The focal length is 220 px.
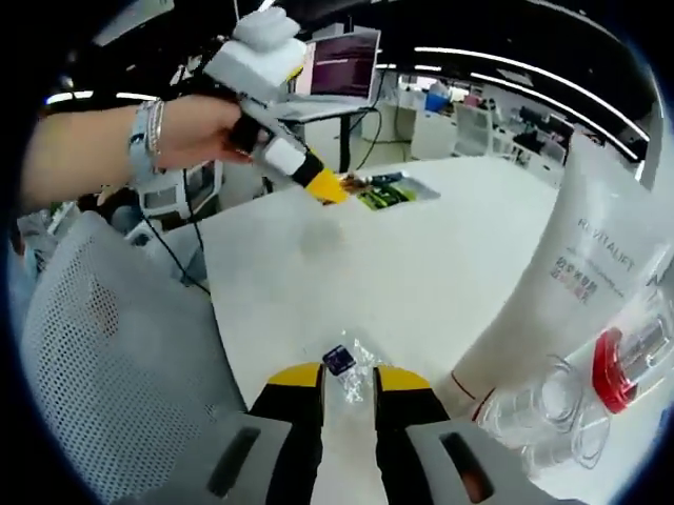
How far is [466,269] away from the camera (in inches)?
9.99

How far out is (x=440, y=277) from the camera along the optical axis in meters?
0.244

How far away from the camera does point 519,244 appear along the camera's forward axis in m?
0.300

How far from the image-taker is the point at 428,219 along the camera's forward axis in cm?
32.9

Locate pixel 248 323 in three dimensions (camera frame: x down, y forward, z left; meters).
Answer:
(0.058, 0.194, 0.100)

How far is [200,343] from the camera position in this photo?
0.169 meters

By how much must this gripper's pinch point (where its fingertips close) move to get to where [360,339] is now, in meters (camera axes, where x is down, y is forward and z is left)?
(0.011, 0.061, 0.003)

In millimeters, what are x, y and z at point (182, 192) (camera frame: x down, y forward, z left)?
(-366, 850, 856)

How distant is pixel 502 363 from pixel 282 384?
10.3 cm

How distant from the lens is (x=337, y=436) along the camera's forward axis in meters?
0.127

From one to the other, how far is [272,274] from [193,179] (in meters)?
1.106

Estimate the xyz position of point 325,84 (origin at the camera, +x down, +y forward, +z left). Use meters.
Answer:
(-0.563, 0.529, 0.079)

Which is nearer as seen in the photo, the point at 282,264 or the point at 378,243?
the point at 282,264

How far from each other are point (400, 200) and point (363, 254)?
15.4 centimetres

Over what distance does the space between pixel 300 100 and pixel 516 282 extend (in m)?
0.792

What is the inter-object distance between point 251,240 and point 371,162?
2.566 metres

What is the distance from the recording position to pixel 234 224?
312mm

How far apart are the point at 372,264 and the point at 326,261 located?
2.06 inches

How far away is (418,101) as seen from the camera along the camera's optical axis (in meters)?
2.302

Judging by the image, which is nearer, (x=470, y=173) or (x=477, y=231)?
(x=477, y=231)

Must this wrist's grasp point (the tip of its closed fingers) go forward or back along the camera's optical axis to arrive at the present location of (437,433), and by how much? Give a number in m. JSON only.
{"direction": "back", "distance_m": 0.075}

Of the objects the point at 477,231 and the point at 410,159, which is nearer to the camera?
the point at 477,231

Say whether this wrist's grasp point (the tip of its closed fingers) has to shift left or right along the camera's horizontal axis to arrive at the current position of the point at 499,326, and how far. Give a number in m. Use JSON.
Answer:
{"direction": "right", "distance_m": 0.061}

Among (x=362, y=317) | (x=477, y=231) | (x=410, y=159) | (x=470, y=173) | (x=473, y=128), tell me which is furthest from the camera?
(x=410, y=159)

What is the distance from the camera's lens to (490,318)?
0.662 feet

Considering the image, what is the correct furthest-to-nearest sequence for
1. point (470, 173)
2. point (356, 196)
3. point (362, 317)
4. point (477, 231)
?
1. point (470, 173)
2. point (356, 196)
3. point (477, 231)
4. point (362, 317)

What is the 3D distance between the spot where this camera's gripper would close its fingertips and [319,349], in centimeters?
6.7
